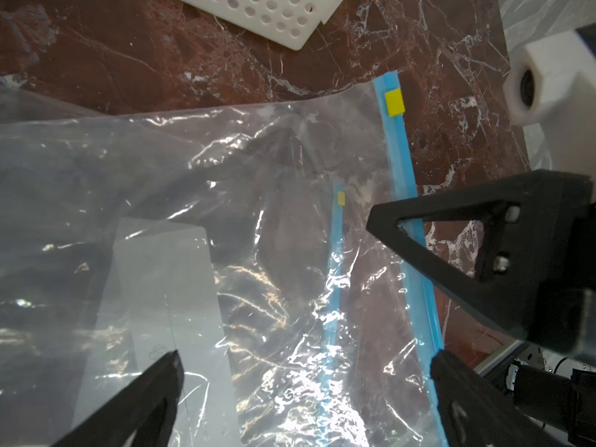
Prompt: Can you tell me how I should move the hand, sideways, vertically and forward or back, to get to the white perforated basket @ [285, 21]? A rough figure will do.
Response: Left 22 mm / up 143 mm / forward 245 mm.

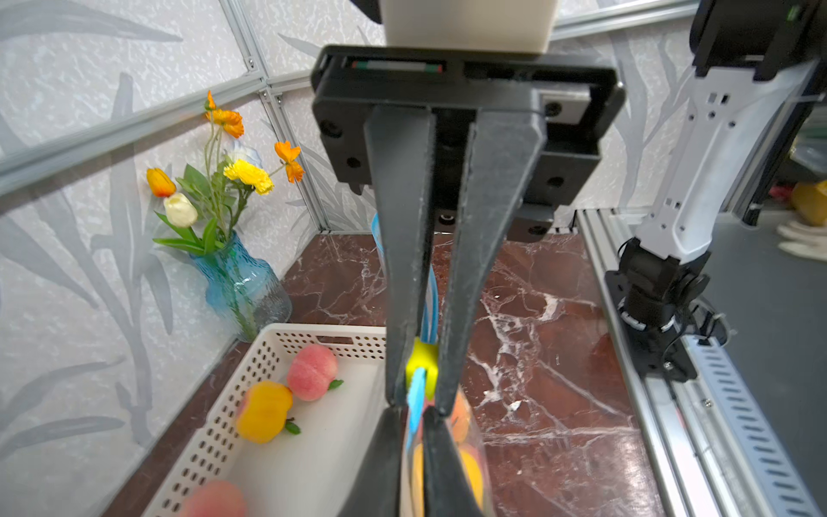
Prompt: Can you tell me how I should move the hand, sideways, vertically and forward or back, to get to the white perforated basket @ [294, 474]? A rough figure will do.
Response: Left 161 mm / down 340 mm / forward 165 mm.

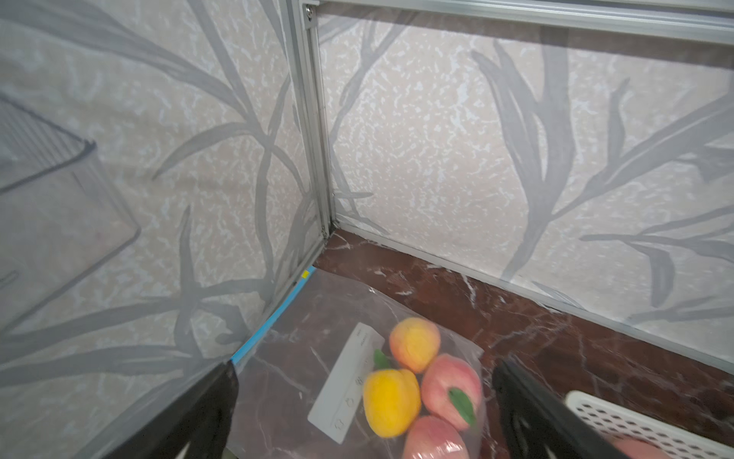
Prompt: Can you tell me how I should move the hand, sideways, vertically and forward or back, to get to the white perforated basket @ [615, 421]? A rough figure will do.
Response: Right 292 mm / down 236 mm / forward 109 mm.

